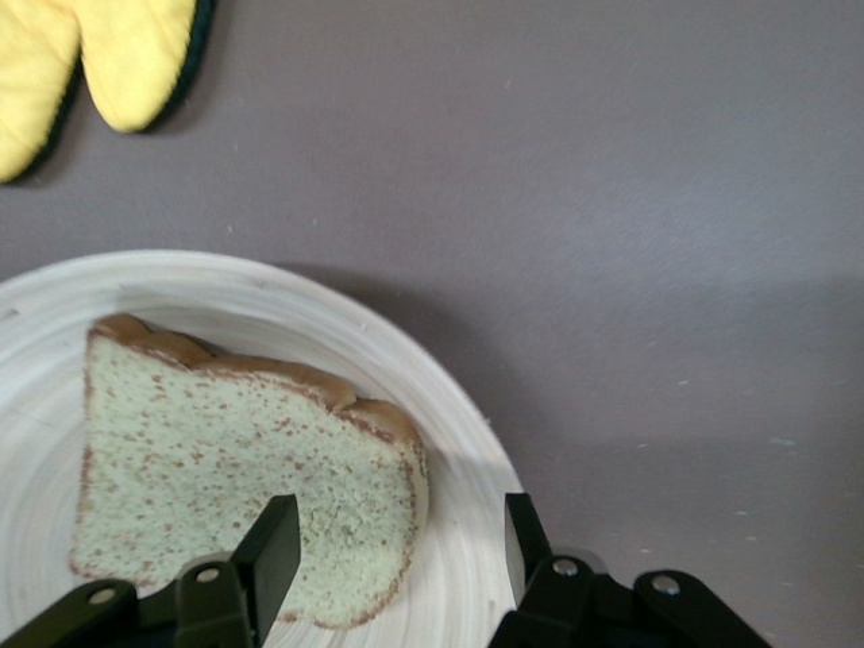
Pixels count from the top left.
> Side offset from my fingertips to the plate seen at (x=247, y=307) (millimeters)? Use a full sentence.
The lateral move that lines the hand up with the plate seen at (x=247, y=307) is 62 mm left.
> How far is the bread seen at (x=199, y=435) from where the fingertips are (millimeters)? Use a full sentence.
The straight-line distance between the gripper tips and the bread seen at (x=199, y=435) is 92 mm.
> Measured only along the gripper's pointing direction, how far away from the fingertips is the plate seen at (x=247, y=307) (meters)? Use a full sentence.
Moving straight along its axis, the tool tip reaches the level of the plate seen at (x=247, y=307) after 0.049 m.
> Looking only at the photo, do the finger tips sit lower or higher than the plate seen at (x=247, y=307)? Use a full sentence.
The finger tips are lower in the photo.
